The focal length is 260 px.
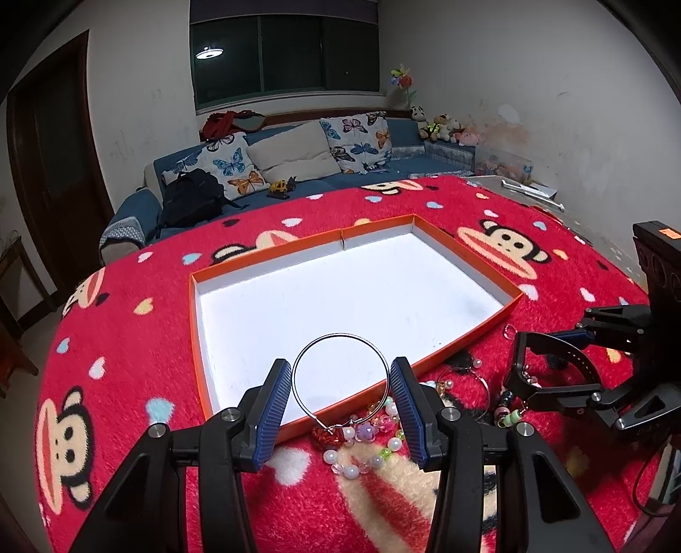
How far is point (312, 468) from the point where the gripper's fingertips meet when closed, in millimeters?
81

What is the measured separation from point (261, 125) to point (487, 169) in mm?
1727

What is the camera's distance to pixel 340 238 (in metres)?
0.313

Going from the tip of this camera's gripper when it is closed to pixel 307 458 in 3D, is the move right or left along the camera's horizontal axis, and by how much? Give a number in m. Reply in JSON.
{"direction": "left", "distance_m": 0.022}

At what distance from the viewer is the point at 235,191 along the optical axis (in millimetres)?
1375

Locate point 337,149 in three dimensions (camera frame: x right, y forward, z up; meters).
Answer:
(-0.025, 1.678, 1.063)

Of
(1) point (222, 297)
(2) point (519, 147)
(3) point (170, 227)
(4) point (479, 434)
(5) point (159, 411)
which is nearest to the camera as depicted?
(4) point (479, 434)

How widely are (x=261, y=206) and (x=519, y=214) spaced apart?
47.96 inches

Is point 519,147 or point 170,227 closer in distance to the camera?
point 170,227

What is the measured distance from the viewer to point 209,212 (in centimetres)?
117.8

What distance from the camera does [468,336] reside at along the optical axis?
0.634ft

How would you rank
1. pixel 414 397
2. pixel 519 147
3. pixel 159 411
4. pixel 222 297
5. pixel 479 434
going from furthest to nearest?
pixel 519 147 > pixel 222 297 > pixel 159 411 > pixel 414 397 > pixel 479 434

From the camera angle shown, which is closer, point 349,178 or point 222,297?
point 222,297

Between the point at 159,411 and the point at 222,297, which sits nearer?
the point at 159,411

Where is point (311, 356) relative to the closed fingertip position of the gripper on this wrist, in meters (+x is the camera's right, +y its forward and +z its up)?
(-0.024, 0.079, -0.015)

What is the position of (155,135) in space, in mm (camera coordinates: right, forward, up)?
(-1278, 1196, 1102)

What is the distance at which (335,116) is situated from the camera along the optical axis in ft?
6.474

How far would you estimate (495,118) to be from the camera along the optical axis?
1.489 m

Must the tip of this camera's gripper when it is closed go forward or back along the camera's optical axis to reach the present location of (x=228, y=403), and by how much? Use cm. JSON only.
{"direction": "forward", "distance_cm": 4.4}

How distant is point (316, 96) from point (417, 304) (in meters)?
2.671

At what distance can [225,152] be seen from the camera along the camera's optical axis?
53.57 inches

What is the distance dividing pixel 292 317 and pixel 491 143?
229.5 cm

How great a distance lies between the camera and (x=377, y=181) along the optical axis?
154.8 cm

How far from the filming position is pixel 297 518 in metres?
0.116

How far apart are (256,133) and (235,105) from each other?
0.700 meters

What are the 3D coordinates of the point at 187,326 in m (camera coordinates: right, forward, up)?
(-0.160, 0.238, -0.031)

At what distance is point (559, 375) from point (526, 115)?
2.171 m
